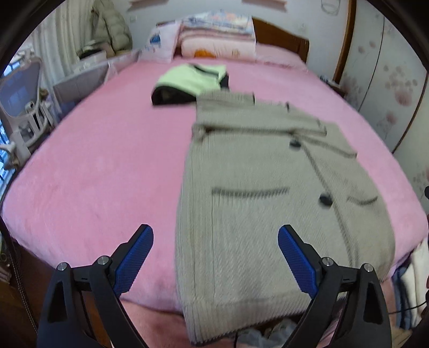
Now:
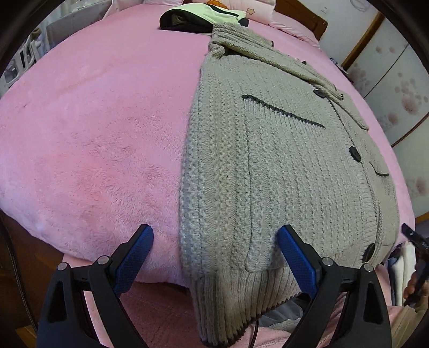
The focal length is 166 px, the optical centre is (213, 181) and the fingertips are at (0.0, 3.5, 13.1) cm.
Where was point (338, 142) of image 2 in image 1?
[304, 198]
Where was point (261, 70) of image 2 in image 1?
[235, 145]
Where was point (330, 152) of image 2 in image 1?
[288, 215]
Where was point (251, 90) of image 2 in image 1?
[220, 180]
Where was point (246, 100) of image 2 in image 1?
[214, 196]
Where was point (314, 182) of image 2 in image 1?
[264, 248]
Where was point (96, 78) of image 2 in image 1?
[111, 174]
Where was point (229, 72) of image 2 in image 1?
[206, 162]
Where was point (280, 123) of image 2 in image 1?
[240, 206]
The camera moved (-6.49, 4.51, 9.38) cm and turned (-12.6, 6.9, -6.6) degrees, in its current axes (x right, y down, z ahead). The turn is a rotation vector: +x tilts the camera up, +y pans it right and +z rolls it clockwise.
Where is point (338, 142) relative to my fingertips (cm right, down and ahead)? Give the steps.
Match in image 1: (304, 198)
Lens distortion: too large to triangulate
Depth by eye ~ 18.9 cm
Right of the camera ~ 18.5 cm
Down from the camera ~ -5.8 cm
Offset = (right, down, depth) - fingertips = (18.5, -5.8, 18.9) - (0.0, 3.5, 13.1) = (18.5, -9.3, 5.8) cm
Between the fingers? no
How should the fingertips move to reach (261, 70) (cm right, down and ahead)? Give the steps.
Match in image 1: (235, 145)
Lens distortion: too large to triangulate
Depth by eye ~ 23.4 cm
Right of the camera ~ 8.4 cm
Down from the camera ~ -19.5 cm
Offset = (right, down, depth) - fingertips = (8.4, -19.5, 23.4) - (0.0, 3.5, 13.1) = (8.4, -23.0, 10.3) cm
Between the fingers? no
